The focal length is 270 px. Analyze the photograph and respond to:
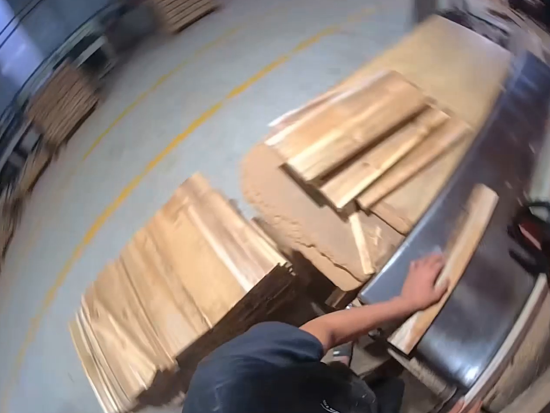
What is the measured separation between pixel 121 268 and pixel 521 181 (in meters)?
1.522

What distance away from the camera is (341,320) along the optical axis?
1.457 feet

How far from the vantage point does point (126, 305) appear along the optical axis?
2.813 feet

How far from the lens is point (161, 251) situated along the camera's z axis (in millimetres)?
956

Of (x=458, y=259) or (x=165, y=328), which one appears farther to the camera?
(x=165, y=328)

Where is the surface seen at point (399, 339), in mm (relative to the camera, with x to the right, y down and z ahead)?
(294, 319, 531)

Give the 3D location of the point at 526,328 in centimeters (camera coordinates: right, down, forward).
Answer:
(65.8, 32.5, 40.7)

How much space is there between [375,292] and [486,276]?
321mm

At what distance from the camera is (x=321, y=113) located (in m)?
0.804

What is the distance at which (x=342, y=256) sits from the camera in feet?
2.322

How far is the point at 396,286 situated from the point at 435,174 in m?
0.380

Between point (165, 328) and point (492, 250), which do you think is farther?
point (165, 328)

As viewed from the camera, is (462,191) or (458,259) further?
(462,191)

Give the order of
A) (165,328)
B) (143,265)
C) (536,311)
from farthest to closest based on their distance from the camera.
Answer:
1. (143,265)
2. (165,328)
3. (536,311)

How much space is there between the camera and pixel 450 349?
0.492 meters

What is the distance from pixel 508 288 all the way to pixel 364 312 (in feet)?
1.516

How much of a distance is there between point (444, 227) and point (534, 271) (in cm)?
34.5

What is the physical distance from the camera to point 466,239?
570mm

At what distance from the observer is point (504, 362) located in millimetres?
395

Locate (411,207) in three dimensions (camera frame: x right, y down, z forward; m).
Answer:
(0.393, 0.000, 0.700)

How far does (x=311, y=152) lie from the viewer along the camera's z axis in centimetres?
72.8

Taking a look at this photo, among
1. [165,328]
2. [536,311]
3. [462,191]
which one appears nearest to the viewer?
[536,311]

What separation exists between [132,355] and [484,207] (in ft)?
4.041
